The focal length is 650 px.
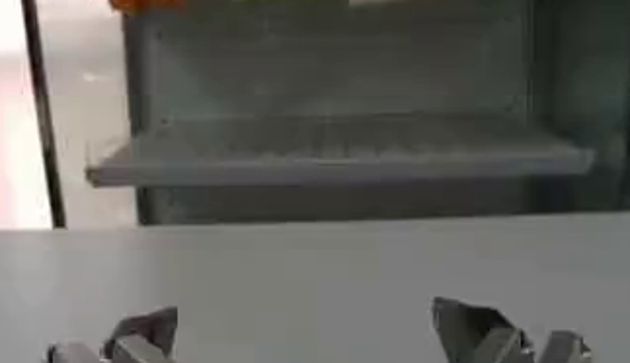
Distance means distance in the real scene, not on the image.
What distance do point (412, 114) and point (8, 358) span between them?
119.8 centimetres

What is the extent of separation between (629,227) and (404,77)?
3.096 ft

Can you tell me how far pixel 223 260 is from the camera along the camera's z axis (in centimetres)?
54.4

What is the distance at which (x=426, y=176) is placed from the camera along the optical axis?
114.6 cm

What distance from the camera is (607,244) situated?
0.546 m

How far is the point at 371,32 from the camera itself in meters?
1.466

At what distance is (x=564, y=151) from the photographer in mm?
1166

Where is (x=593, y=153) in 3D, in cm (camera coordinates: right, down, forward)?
(49.0, -5.0, 115.0)

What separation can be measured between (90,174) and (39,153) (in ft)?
2.465

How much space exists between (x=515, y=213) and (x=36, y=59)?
1077mm

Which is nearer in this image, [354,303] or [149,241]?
[354,303]

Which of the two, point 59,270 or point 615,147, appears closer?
point 59,270

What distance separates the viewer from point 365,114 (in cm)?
151.0

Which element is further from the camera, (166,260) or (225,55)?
(225,55)

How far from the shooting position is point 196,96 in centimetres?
152.2

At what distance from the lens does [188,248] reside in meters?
0.574

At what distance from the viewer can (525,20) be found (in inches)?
56.82

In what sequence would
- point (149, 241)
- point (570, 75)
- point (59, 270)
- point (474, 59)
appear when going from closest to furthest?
1. point (59, 270)
2. point (149, 241)
3. point (570, 75)
4. point (474, 59)

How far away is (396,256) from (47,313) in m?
0.274

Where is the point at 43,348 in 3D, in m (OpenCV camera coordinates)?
(-0.173, 0.106, 0.405)

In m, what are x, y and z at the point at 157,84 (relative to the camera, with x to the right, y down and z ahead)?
(-0.374, -0.228, 1.519)

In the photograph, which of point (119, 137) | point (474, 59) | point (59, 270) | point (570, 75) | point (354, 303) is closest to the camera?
point (354, 303)

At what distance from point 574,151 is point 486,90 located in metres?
0.364
